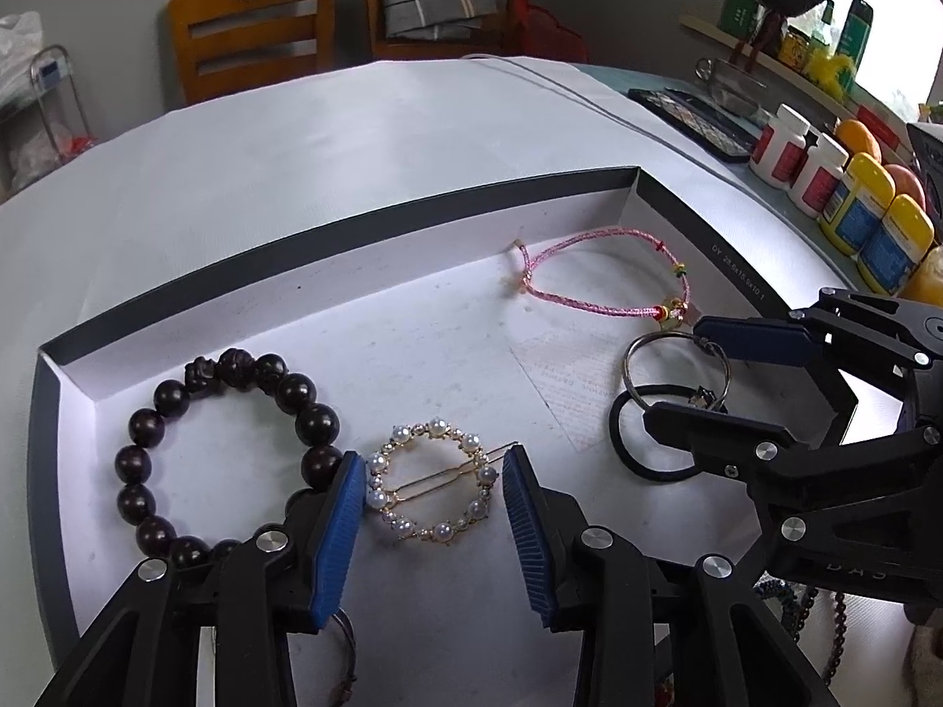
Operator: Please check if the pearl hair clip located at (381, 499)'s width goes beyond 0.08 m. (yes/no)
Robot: no
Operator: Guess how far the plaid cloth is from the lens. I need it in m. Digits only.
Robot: 0.749
